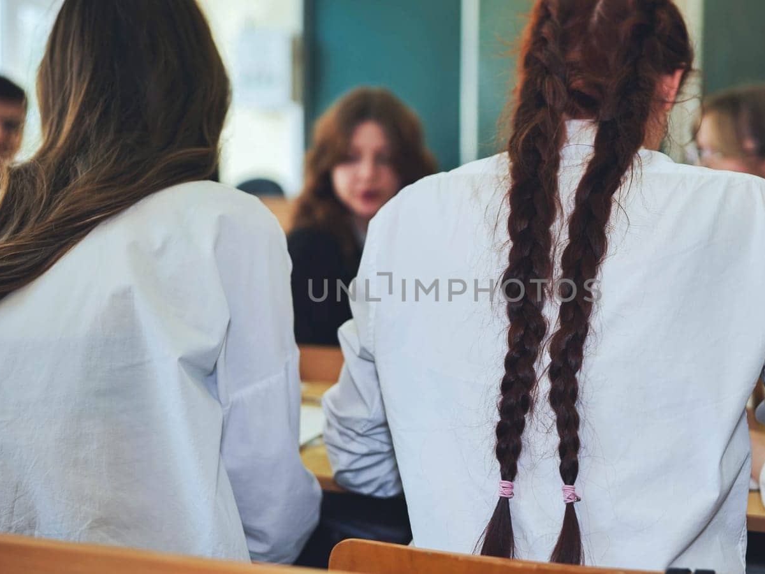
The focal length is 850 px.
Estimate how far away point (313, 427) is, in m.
1.524
